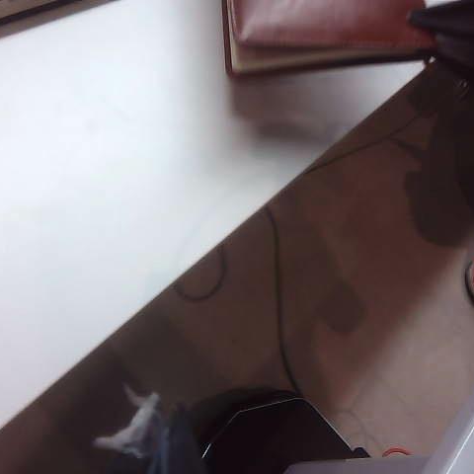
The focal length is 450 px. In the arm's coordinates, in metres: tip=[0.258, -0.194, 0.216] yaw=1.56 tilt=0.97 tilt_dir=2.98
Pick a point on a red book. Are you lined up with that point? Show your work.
Red book: pixel (320, 26)
Spot straight below the gripper: (117, 441)
Gap right in the picture: about 0.106 m
Gap up in the picture: about 0.267 m
Picture right, in the arm's axes = (cos(yaw), sin(yaw)) = (cos(1.56), sin(1.56)) = (0.011, 1.000)
Picture up, in the arm's axes = (-sin(yaw), cos(yaw)) = (-1.000, 0.011)
Move = gap right * picture right + gap up * picture up = 0.106 * (0.011, 1.000) + 0.267 * (-1.000, 0.011) = (-0.266, 0.109) m
Target = tip + move = (0.258, -0.194) + (-0.266, 0.109) = (-0.008, -0.085) m
Distance to move = sqrt((-0.266)^2 + 0.109^2) = 0.287 m
Lined up (within 0.02 m)? 0.287 >= 0.02, so no
